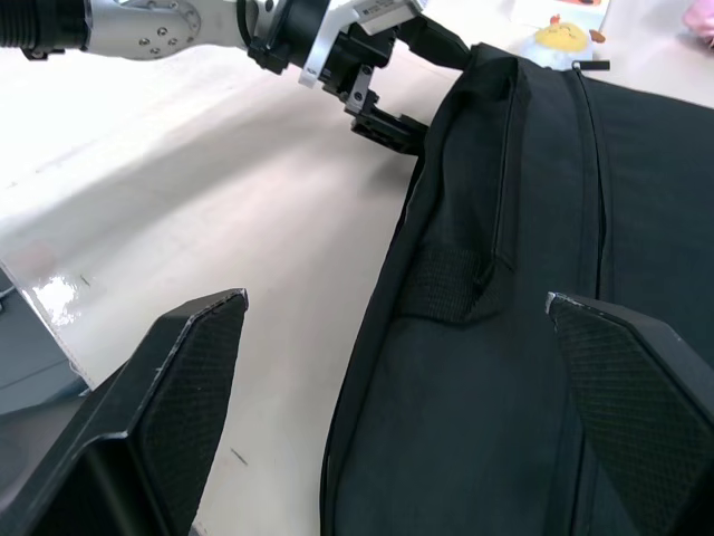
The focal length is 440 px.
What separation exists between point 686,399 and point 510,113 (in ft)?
0.735

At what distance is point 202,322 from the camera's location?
0.253 ft

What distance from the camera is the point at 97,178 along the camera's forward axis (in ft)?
1.012

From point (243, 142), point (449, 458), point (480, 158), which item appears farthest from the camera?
point (243, 142)

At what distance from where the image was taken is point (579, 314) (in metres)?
0.090

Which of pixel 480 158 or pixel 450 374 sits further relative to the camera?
pixel 480 158

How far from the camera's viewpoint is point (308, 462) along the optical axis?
18.7 centimetres

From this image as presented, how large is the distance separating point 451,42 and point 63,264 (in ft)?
0.937

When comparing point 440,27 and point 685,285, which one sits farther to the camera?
point 440,27

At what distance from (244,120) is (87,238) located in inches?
5.89

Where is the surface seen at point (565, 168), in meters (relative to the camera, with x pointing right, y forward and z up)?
(0.124, 0.255, 0.058)

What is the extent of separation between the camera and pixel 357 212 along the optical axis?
0.283 m

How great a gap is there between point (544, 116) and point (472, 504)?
0.233m

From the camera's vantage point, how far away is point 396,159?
313 mm

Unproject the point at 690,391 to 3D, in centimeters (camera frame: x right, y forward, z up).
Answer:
(4.9, 6.2, -1.8)

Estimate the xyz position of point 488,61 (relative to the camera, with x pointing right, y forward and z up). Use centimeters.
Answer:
(8.6, 27.8, 13.1)

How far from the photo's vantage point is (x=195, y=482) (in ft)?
0.240

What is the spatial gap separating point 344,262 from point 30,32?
0.208m

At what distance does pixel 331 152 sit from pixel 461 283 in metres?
0.164

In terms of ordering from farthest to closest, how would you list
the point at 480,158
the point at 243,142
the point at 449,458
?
the point at 243,142 > the point at 480,158 > the point at 449,458

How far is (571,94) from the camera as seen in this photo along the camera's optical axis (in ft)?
0.992

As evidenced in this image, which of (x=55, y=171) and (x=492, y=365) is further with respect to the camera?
(x=55, y=171)

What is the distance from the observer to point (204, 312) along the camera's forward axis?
80 millimetres
